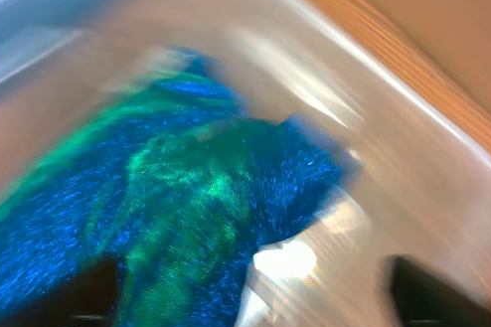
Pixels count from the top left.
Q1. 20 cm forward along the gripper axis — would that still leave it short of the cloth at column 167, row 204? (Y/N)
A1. N

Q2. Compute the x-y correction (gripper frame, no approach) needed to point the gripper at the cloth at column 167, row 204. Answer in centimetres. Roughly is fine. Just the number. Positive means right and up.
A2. -6, -5

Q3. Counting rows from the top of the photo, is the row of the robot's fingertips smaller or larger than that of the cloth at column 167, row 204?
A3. larger

